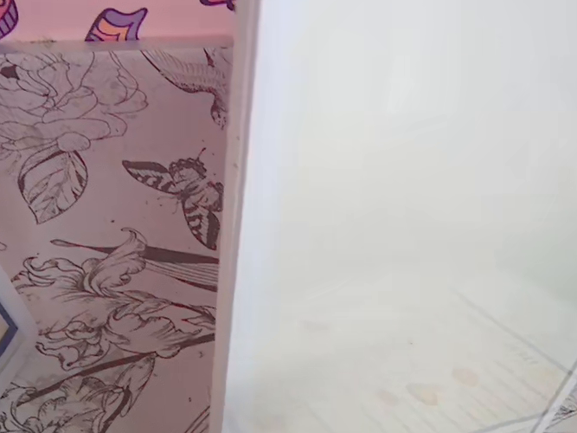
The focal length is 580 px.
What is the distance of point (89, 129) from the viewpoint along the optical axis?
486 millimetres

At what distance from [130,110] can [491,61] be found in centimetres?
39.8

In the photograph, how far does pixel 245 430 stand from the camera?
0.20 metres

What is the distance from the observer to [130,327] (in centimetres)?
38.4

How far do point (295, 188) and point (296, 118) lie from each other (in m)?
0.02

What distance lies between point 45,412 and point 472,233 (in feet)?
0.88

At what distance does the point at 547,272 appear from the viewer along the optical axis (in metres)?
0.24

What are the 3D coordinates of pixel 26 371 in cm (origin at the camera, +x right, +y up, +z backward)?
(-15.8, -8.9, -34.8)

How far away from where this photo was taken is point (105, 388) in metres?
0.35

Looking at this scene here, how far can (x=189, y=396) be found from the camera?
36.2cm

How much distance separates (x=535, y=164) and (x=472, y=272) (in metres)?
0.04

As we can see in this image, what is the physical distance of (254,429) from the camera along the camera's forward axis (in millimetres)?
206

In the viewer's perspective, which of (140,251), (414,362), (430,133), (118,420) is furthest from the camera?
(140,251)

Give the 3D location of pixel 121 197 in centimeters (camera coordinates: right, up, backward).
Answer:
(-12.5, 1.0, -45.1)

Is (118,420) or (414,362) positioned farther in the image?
(118,420)

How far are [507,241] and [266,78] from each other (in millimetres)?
123

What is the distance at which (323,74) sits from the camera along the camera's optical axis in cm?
14.0

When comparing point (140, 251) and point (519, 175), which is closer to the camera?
point (519, 175)

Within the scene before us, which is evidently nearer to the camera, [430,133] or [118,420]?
[430,133]

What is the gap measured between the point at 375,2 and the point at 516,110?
6.4 centimetres

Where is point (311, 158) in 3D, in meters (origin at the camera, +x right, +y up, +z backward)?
(0.006, 0.012, -0.150)

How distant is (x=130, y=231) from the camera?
1.420 ft

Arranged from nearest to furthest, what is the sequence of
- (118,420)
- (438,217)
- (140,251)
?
1. (438,217)
2. (118,420)
3. (140,251)
